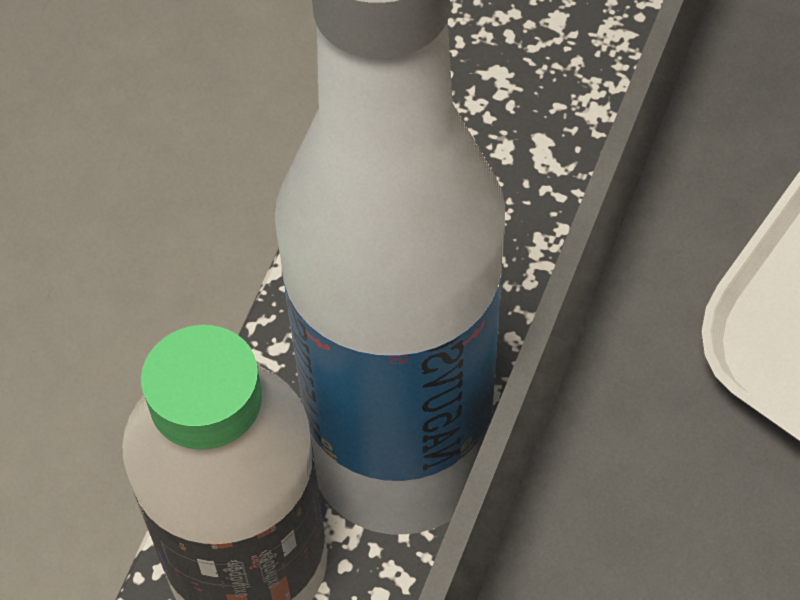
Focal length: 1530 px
> The bottle at (225,472) — depth?
404 mm
> In this image, which is closer: point (153,420) or point (50,349)?
point (153,420)
> What's the spatial distance between point (153,420) and point (597,26)?
296 mm
